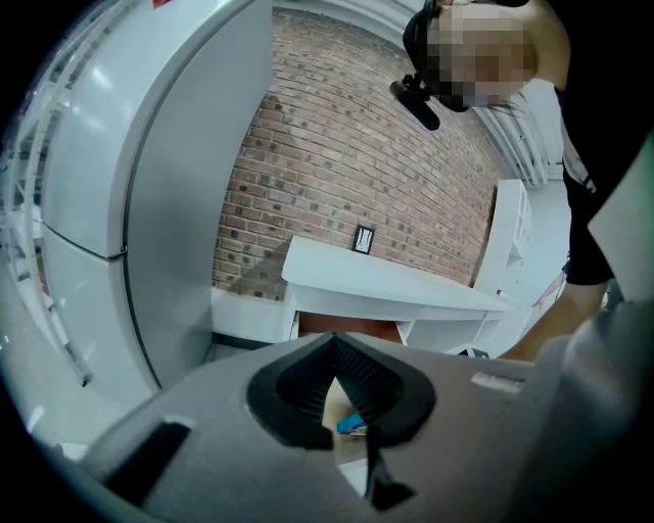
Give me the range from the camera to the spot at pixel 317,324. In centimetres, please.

around 38.4 centimetres

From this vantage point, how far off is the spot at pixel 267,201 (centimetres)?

around 70.6 centimetres

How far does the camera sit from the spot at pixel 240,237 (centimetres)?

around 71.2 centimetres

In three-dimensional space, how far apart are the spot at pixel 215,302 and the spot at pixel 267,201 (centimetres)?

around 63.8 centimetres

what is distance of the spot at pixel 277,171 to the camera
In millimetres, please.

around 681 millimetres

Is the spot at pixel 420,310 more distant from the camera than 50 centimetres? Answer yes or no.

no

